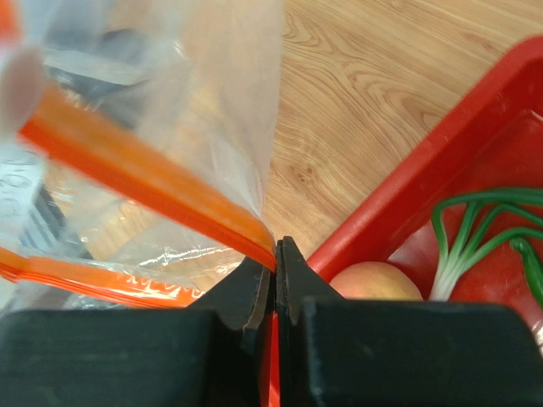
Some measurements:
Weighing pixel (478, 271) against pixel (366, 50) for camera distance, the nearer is pixel (478, 271).
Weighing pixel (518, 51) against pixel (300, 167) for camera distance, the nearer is pixel (518, 51).
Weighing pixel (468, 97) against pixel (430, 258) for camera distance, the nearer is pixel (468, 97).
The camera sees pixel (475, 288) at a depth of 26.5 cm.
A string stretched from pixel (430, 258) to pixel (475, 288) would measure 3.7 cm.
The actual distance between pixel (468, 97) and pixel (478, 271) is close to 12.9 cm.
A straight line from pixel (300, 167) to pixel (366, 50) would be 12.2 cm long.
